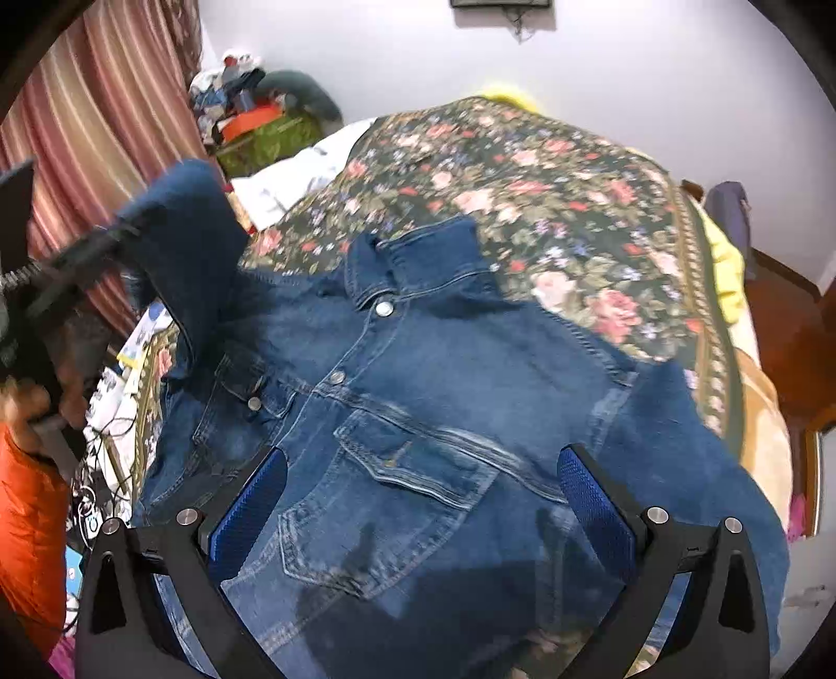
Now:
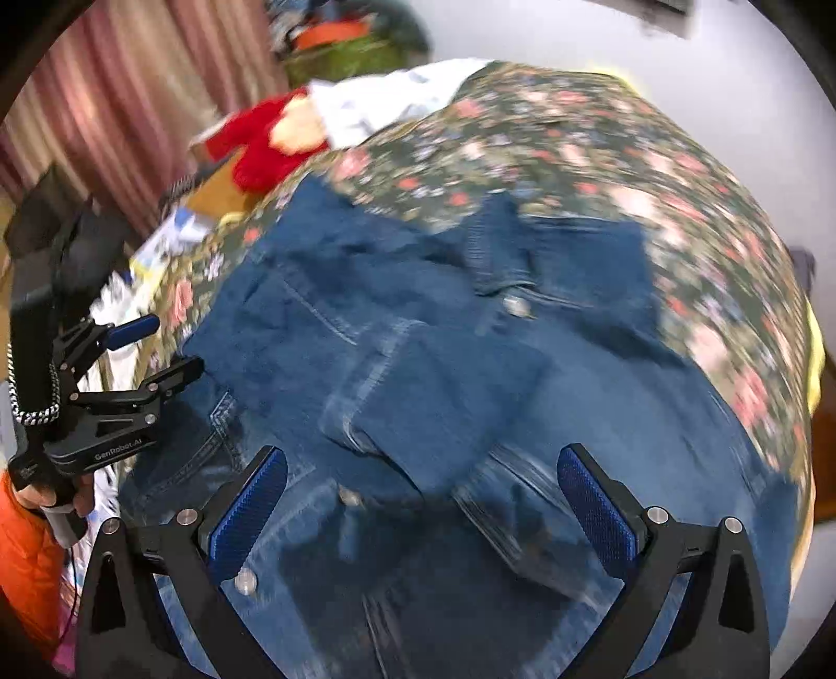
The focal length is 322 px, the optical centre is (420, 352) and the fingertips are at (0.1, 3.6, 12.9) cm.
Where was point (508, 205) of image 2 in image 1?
[371, 240]
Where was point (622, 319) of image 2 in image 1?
[453, 290]
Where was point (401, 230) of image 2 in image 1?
[303, 281]
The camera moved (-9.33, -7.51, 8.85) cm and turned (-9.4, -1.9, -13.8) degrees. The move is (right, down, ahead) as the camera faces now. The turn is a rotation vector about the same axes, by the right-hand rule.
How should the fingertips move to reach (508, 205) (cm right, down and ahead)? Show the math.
Same point in image 1: (371, 240)
Lens distortion: too large to triangulate
Estimated depth ~ 27.3 cm
Right of the camera ~ 8.3 cm
Down from the camera ~ -13.8 cm
From the fingertips = (right, down, depth) - fingertips = (8.3, -13.8, 27.3) - (0.1, 3.6, 12.9) = (8.2, -17.4, 14.4) cm
Between the fingers? no
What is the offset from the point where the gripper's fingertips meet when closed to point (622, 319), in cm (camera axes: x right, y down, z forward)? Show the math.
Same point in image 1: (453, 290)
Lens distortion: too large to triangulate
Estimated depth ~ 21.5 cm
Right of the camera ~ 15.8 cm
Down from the camera ~ -2.5 cm
From the fingertips = (right, down, depth) - fingertips = (15.8, -2.5, 21.5) - (0.1, 3.6, 12.9) = (15.7, -6.1, 8.6) cm
Between the fingers? no
